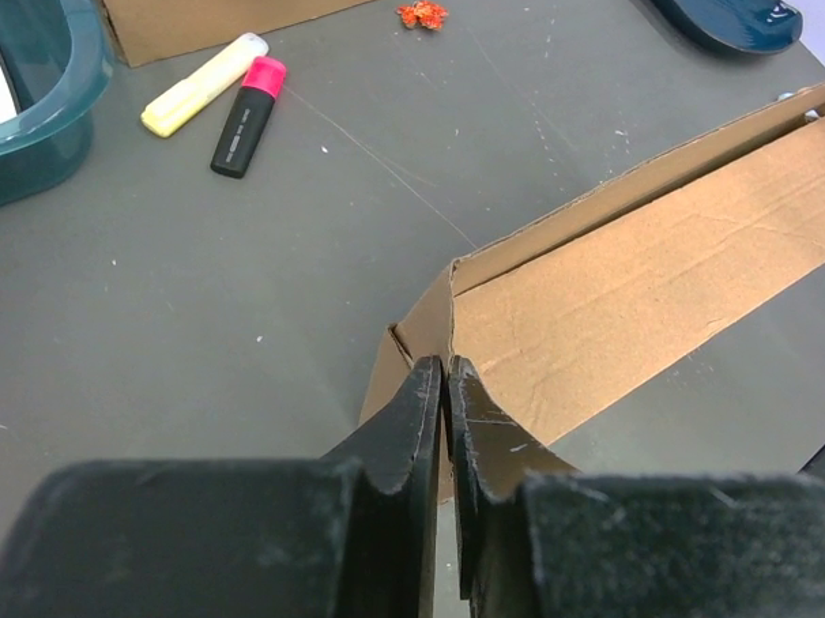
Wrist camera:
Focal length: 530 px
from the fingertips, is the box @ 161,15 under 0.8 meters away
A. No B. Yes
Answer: B
